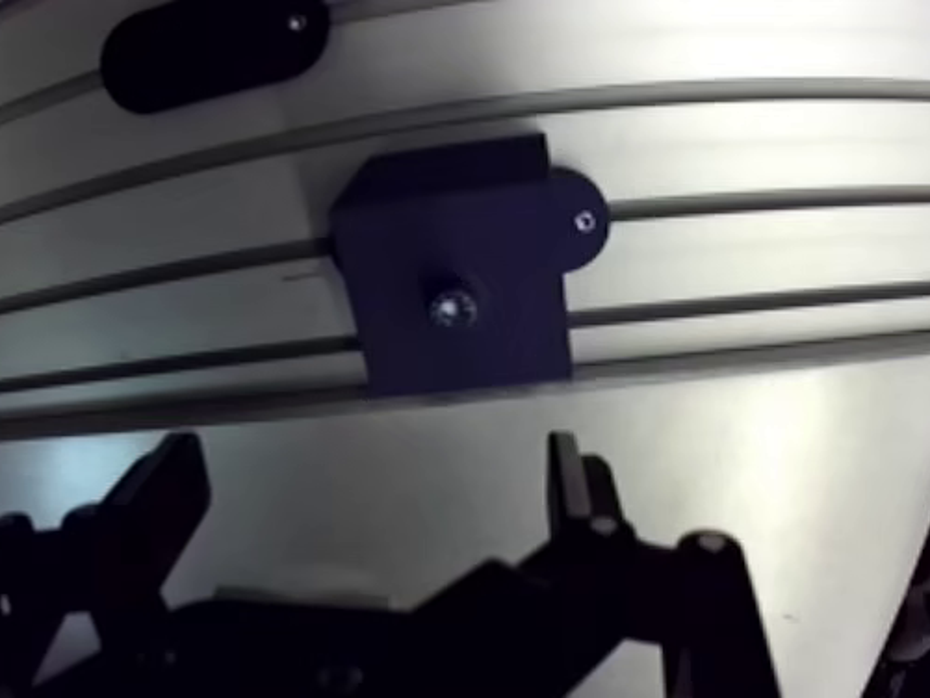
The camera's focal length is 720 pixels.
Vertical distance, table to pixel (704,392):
0 mm
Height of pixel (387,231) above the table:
69 mm
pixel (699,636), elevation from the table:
224 mm
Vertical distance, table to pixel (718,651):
227 mm
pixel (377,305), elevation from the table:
69 mm
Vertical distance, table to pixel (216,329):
0 mm
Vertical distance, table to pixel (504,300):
68 mm
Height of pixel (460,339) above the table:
68 mm
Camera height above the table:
290 mm
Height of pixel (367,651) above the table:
233 mm
